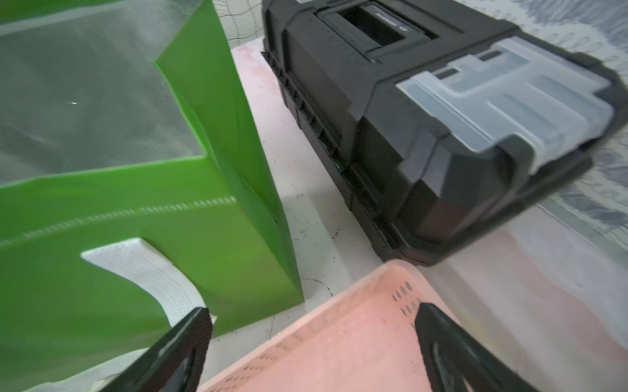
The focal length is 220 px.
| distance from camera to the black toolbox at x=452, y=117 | 15.2 centimetres |
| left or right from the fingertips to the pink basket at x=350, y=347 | Right |
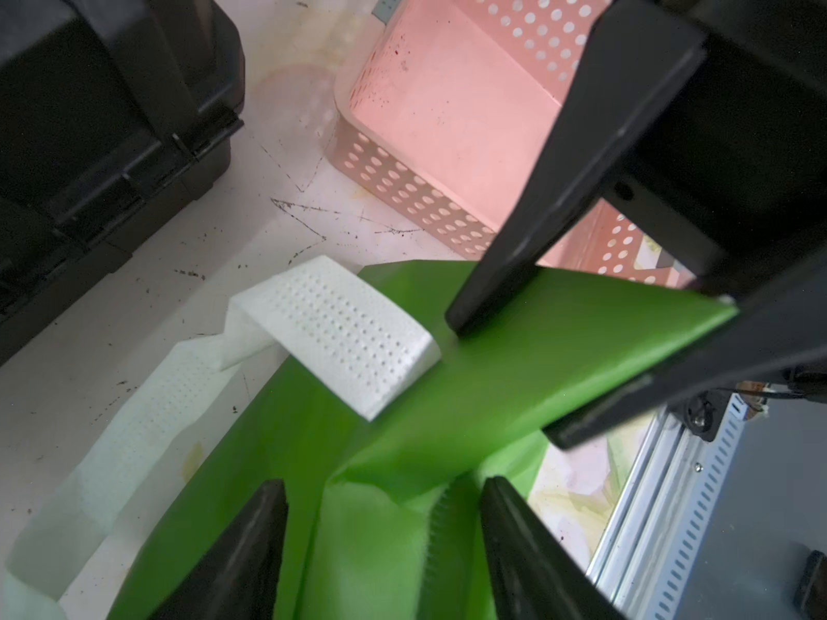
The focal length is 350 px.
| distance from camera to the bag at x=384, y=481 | 8.3 centimetres |
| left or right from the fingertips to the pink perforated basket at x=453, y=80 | Right |
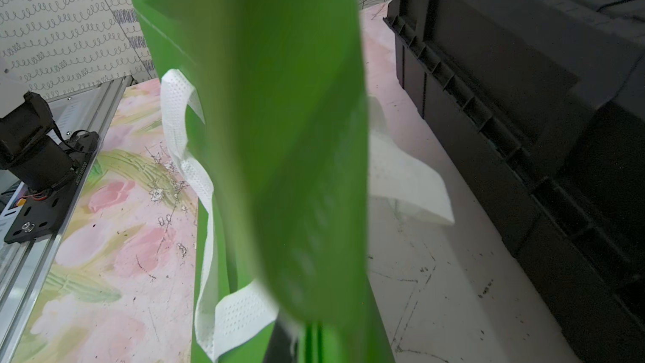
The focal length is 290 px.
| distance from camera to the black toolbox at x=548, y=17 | 17.8 centimetres |
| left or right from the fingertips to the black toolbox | Right |
